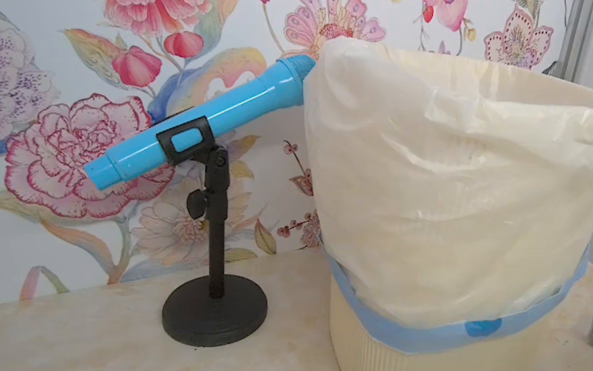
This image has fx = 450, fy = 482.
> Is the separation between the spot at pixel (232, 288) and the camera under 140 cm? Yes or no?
yes
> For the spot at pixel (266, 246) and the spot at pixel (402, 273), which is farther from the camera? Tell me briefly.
The farther one is the spot at pixel (266, 246).
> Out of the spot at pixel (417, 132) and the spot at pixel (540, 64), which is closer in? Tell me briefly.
The spot at pixel (417, 132) is in front.
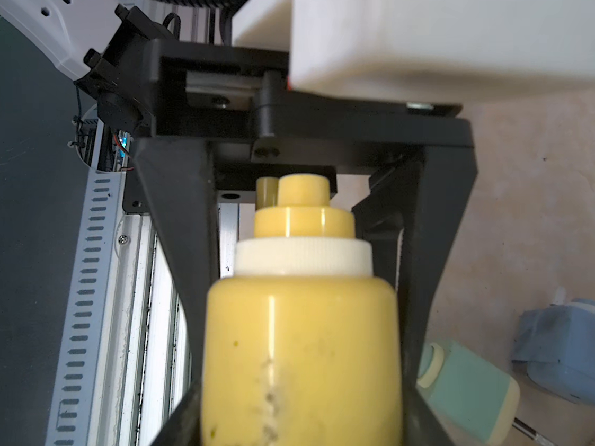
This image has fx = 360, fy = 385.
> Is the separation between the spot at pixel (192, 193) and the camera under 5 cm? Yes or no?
no
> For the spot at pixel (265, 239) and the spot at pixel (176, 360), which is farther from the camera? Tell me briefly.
The farther one is the spot at pixel (176, 360).
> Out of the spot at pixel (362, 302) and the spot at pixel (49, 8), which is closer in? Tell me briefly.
The spot at pixel (362, 302) is in front.
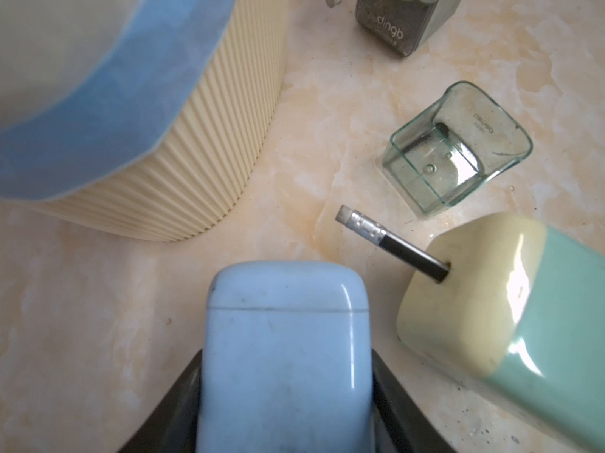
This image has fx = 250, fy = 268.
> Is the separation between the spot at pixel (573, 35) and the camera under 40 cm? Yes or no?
yes
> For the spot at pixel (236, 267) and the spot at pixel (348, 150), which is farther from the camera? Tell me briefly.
The farther one is the spot at pixel (348, 150).
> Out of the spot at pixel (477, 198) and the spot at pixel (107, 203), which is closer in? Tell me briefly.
The spot at pixel (107, 203) is in front.
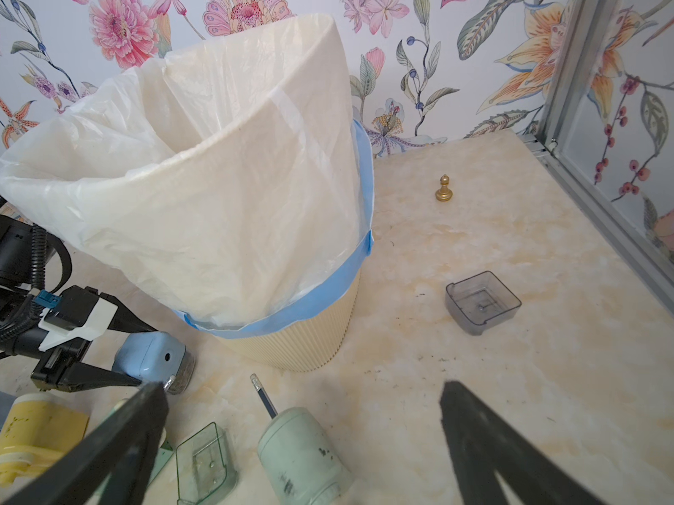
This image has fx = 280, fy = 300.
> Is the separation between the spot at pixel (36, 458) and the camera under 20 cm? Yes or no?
no
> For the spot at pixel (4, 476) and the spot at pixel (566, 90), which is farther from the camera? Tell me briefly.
The farther one is the spot at pixel (566, 90).
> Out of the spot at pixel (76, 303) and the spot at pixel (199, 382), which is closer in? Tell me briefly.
The spot at pixel (76, 303) is in front.
